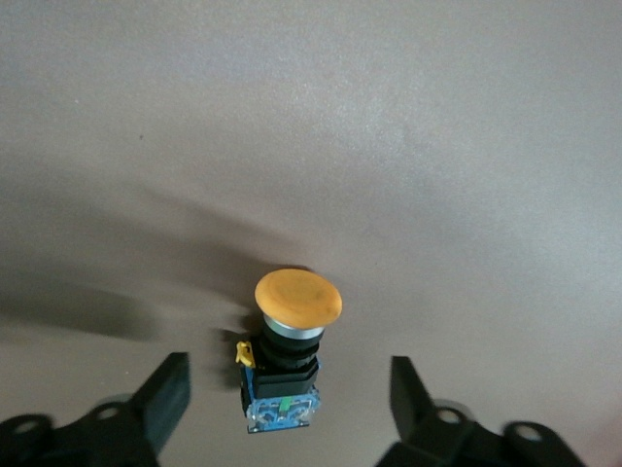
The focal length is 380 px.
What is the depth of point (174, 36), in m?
0.13
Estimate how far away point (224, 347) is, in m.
0.19
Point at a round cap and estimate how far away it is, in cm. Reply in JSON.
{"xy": [296, 297], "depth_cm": 16.3}
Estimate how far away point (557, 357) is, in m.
0.29
